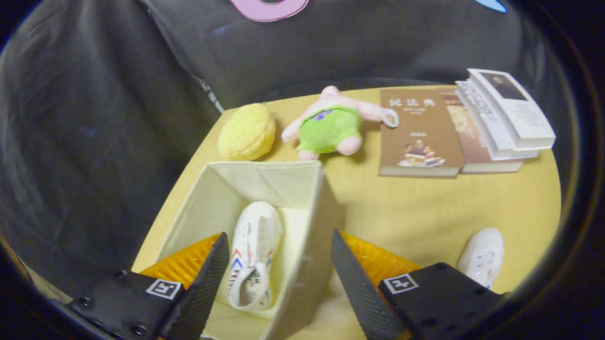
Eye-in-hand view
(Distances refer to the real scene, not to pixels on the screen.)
> How far apart, point to point, are the spot at pixel (163, 132) and the spot at pixel (303, 173)?
27 inches
> Distance of the spot at pixel (400, 203) from the lens?
13 inches
> Assess if the spot at pixel (303, 173) is at a larger distance from the camera than the spot at pixel (173, 274). (yes/no)
yes
> Compute the depth of the spot at pixel (139, 176) in camera coordinates.
22 inches
> How far does the camera sit from the spot at pixel (163, 132)?
25 inches
> Looking at this photo, is the spot at pixel (194, 67) or the spot at pixel (349, 258) farther from where the picture was taken?
the spot at pixel (194, 67)
